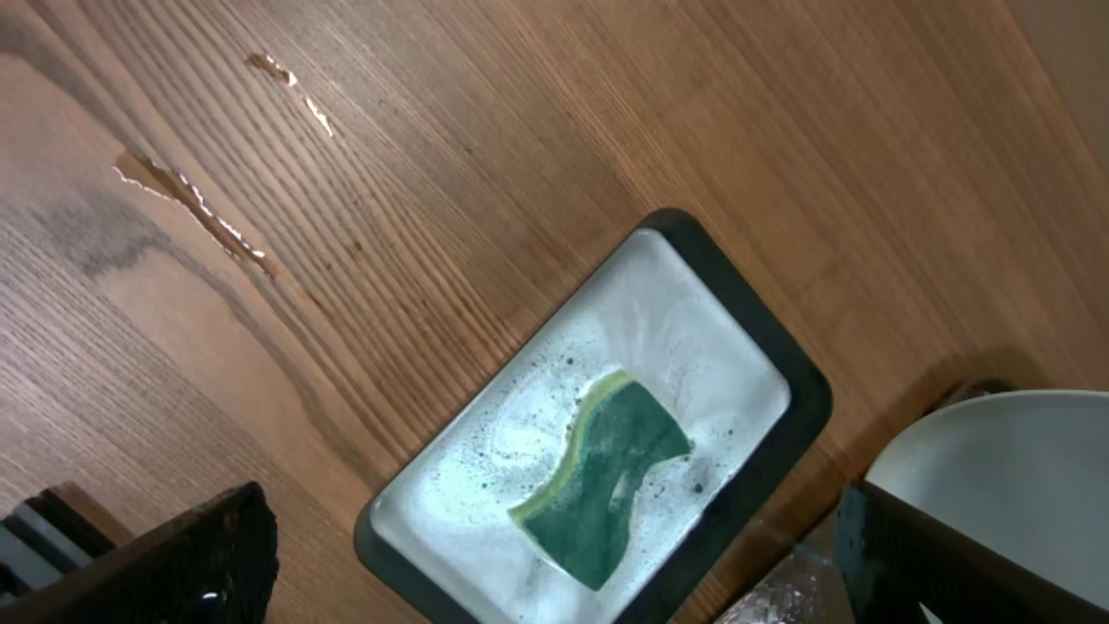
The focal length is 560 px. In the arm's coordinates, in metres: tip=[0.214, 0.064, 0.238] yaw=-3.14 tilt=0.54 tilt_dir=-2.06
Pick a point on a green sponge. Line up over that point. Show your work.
Green sponge: pixel (626, 435)
Where the gripper would land: (438, 374)
Gap right in the picture ≈ 0.122 m
Gap up in the picture ≈ -0.042 m
Picture right, in the arm's axes = (cos(yaw), sin(yaw)) = (cos(-3.14), sin(-3.14)) = (-1.000, -0.002)
Picture up, in the arm's axes = (-sin(yaw), cos(yaw)) = (0.002, -1.000)
Move = gap right * picture right + gap up * picture up = 0.122 * (-1.000, -0.002) + (-0.042) * (0.002, -1.000) = (-0.122, 0.042) m
Target = tip + move = (0.214, 0.064) + (-0.122, 0.042) = (0.092, 0.106) m
Length of the move = sqrt((-0.122)^2 + 0.042^2) = 0.129 m
Already lined up (within 0.02 m)? 0.129 >= 0.02, so no
